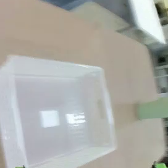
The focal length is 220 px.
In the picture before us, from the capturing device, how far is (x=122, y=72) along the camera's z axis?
82.6 cm

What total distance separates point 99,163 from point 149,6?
1.282 metres

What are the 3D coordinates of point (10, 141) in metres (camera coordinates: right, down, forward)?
(-0.122, 0.093, 0.349)

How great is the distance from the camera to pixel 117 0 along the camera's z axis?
3144 millimetres

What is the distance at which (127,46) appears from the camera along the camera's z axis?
920 mm

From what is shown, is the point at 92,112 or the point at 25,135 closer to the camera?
the point at 25,135

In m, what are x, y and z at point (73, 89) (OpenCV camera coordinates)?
(-0.026, 0.015, 0.574)

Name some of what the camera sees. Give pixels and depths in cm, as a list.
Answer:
- cup (158, 108): 82.1 cm
- basket (52, 118): 49.0 cm

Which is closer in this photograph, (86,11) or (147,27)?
(147,27)

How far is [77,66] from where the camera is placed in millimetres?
491

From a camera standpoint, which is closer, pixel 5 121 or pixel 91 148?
pixel 5 121

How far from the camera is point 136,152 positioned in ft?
2.543

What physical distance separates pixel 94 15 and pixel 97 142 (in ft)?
7.073

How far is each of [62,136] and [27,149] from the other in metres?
0.107

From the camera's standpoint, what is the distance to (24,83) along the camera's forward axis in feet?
1.479

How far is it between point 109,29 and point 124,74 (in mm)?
177

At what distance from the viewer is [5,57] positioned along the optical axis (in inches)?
16.66

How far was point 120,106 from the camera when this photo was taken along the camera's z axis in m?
0.752
